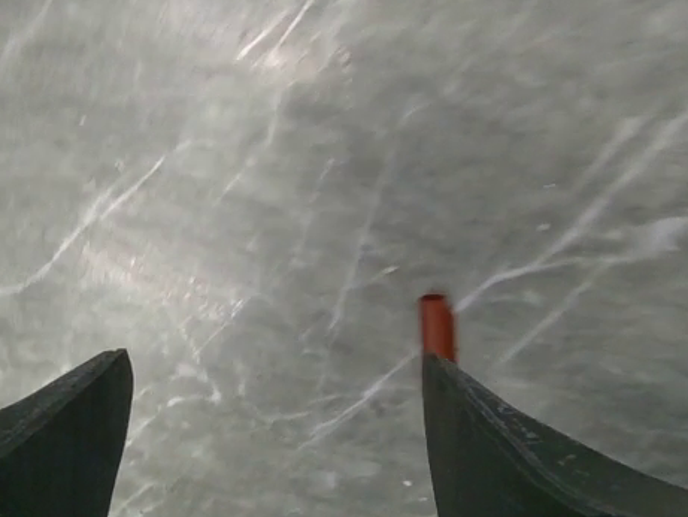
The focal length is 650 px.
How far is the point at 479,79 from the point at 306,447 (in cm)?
16.8

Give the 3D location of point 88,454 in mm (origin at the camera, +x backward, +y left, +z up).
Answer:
(-112, 46, -35)

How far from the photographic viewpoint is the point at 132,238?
260mm

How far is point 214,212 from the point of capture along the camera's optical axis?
0.258 metres

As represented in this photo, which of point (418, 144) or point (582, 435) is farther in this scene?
point (582, 435)

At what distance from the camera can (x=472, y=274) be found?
0.869 ft

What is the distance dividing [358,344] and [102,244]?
0.114m

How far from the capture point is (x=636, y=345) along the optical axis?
27.3 cm

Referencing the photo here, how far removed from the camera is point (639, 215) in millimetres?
260

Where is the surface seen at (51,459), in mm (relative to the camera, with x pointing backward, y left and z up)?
(-95, 45, -31)

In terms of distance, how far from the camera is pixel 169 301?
0.266 metres

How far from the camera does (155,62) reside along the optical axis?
24.5cm

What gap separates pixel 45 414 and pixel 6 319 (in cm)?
19.8

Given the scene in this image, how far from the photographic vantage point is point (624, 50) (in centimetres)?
24.6

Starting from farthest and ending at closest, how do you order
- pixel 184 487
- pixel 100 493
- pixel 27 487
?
1. pixel 184 487
2. pixel 100 493
3. pixel 27 487

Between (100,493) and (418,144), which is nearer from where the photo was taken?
(100,493)

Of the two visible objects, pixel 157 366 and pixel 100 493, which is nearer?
pixel 100 493

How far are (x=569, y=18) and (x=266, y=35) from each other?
0.111 meters

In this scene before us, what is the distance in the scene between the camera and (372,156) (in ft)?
0.832

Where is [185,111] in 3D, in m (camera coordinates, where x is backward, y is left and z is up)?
(-0.249, 0.062, 0.057)

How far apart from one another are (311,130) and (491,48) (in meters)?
0.073

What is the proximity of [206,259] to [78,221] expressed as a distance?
5.5 cm

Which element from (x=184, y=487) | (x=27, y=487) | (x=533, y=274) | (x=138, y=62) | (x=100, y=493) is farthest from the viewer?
(x=184, y=487)
